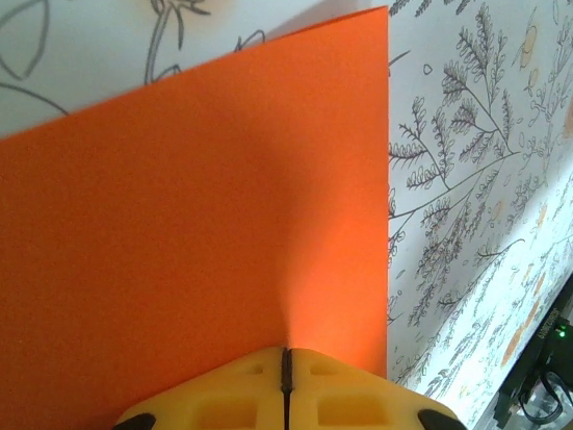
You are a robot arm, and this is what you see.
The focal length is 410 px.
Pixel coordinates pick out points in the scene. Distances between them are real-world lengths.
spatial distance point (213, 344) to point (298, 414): 0.021 m
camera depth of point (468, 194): 0.147 m
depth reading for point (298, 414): 0.062 m
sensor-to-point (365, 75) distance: 0.080 m
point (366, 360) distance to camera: 0.125 m
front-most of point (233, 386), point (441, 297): Point (233, 386)
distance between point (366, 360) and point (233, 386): 0.066 m
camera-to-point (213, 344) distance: 0.075 m
